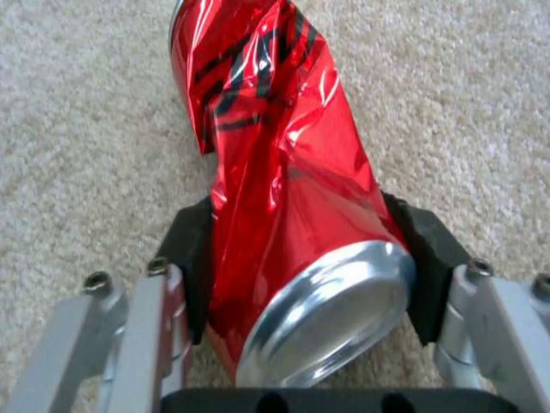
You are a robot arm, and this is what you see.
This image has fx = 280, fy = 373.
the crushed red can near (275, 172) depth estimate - 10 cm
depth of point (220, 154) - 11 cm
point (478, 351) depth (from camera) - 7 cm
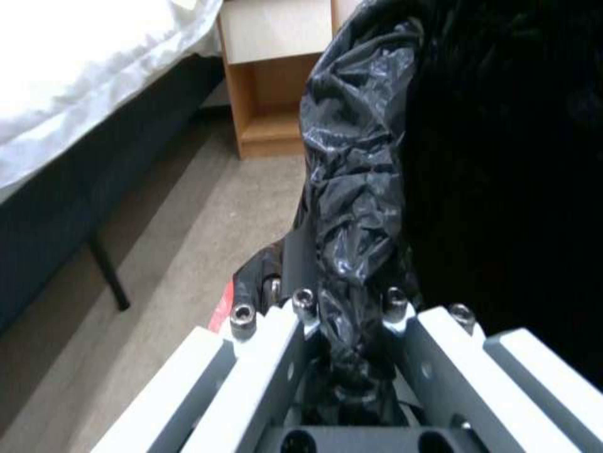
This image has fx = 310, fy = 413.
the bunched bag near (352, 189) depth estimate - 10 cm
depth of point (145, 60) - 68 cm
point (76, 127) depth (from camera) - 51 cm
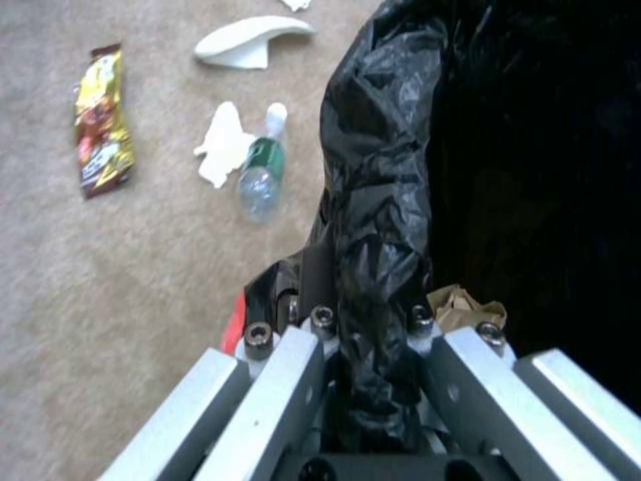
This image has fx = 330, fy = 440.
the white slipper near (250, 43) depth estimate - 60 cm
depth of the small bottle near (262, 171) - 44 cm
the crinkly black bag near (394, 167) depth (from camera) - 11 cm
